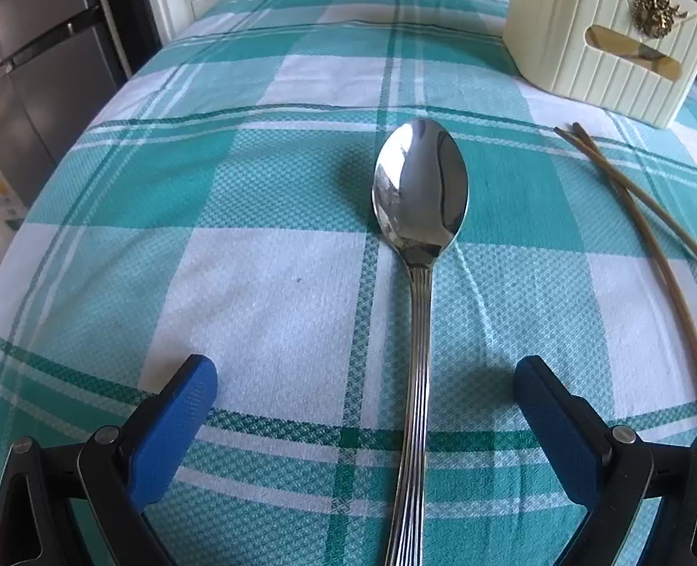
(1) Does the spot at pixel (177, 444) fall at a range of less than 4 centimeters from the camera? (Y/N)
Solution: N
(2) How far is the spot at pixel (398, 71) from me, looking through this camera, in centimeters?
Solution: Its depth is about 21.2 centimeters.
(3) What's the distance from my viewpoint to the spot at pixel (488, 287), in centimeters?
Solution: Somewhere near 12.6 centimeters.
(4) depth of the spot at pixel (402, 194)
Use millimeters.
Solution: It's 138 millimeters away.
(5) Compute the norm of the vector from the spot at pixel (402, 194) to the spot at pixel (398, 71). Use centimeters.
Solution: roughly 13.4 centimeters
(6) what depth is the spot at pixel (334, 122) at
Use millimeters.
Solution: Looks like 180 millimeters.
